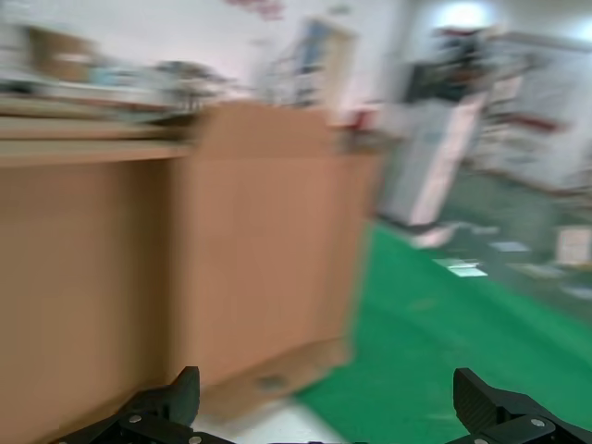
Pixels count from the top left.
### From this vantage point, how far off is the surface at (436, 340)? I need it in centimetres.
approx. 55.3 centimetres

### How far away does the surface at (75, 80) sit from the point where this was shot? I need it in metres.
approx. 2.367 metres

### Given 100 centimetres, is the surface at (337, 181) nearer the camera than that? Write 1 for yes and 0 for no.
1

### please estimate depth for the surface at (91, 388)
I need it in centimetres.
approx. 31.1 centimetres

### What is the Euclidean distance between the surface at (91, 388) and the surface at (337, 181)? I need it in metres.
approx. 0.304 metres

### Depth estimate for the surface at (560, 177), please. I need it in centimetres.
approx. 601.4 centimetres

